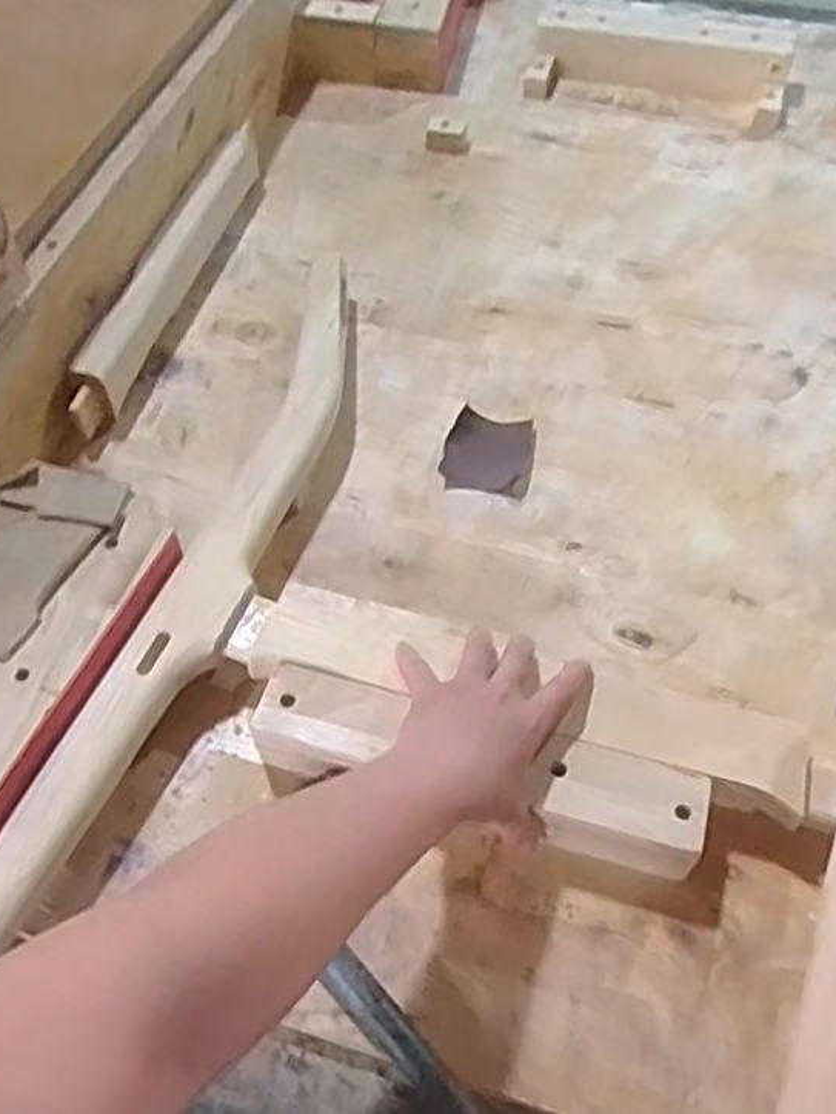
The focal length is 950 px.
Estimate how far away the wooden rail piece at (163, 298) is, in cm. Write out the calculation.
Opposite edges: (250, 125), (73, 425)
Real size ≈ 32.3 cm
Size in the image = √((250 - 73)² + (425 - 125)²) = 348 px
Distance = focal length · real size / size in the image = 950 · 32.3 / 348 = 88.2 cm
